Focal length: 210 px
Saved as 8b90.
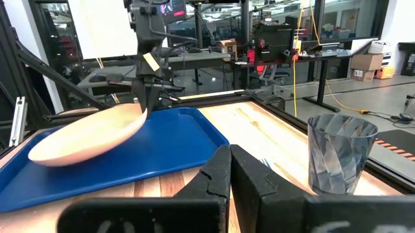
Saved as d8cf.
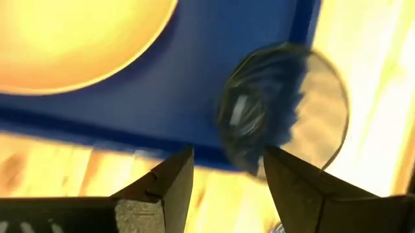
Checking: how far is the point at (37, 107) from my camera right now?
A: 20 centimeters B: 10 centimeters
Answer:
A
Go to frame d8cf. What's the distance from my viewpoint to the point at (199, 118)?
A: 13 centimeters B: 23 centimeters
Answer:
B
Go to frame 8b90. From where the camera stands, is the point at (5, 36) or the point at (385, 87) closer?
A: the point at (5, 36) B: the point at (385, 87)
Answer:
A
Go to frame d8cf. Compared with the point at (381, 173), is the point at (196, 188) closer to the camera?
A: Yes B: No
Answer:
A
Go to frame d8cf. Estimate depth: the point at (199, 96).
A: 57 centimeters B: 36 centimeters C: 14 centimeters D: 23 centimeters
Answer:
D
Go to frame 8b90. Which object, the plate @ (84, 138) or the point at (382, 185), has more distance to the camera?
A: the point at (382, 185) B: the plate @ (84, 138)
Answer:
B
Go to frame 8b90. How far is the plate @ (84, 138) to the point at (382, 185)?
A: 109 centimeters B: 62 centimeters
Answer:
B
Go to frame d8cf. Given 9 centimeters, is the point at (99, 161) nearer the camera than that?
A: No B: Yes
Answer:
A
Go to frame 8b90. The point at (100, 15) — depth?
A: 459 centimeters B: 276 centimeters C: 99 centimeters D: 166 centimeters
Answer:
B
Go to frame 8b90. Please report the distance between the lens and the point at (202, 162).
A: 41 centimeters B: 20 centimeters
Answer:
A
